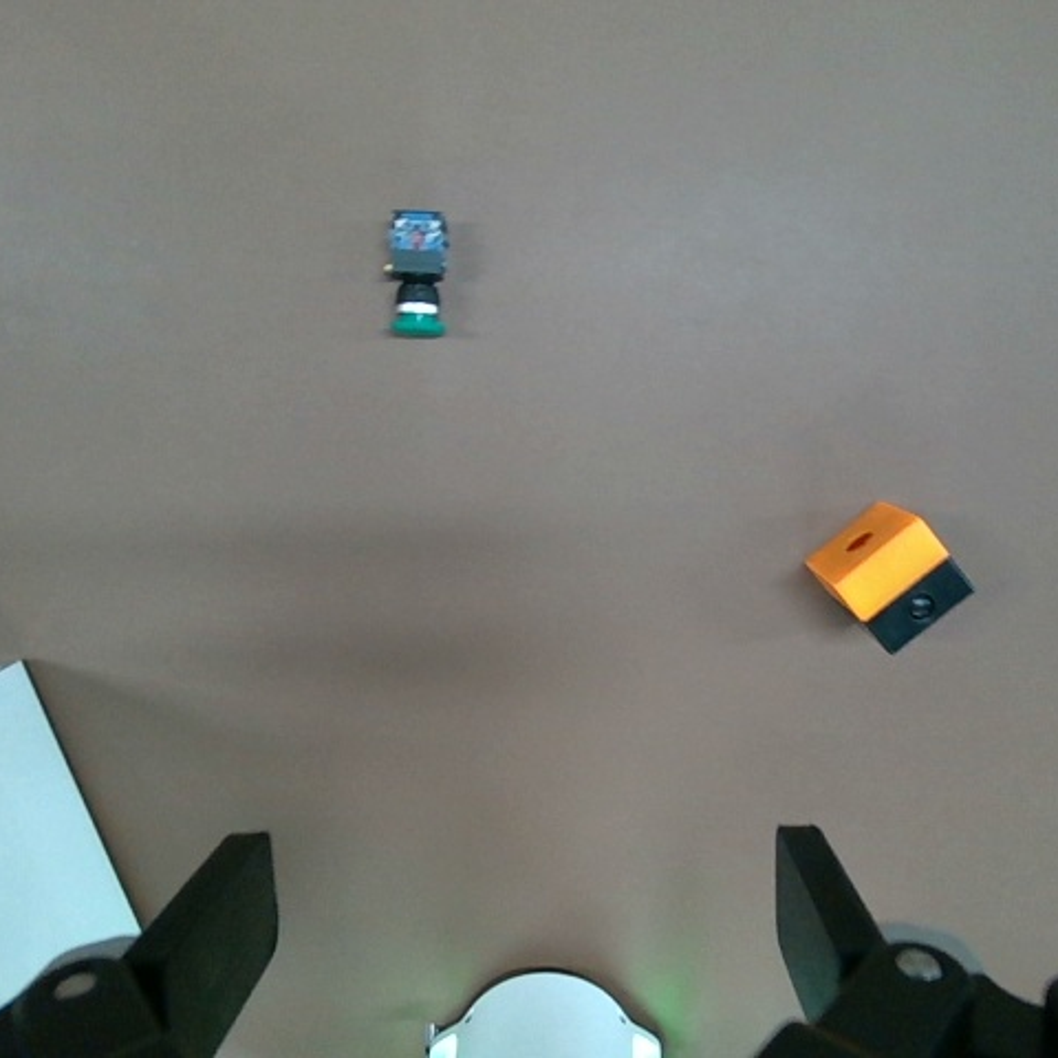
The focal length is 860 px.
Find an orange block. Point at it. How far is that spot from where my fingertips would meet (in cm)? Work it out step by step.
Where the fingertips would meet: pixel (526, 842), depth ≈ 16.4 cm
Orange block: pixel (889, 549), depth ≈ 55.2 cm
Ahead = object depth − fingertip depth = 55.2 − 16.4 = 38.8 cm
Right of the fingertips ≈ 20.9 cm
Down from the fingertips ≈ -4.8 cm
Total distance = √(ahead² + right² + down²) = √(38.8² + 20.9² + (-4.8)²) = 44.3 cm
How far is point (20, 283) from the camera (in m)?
0.58
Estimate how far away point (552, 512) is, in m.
0.62
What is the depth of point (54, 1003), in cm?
10.0
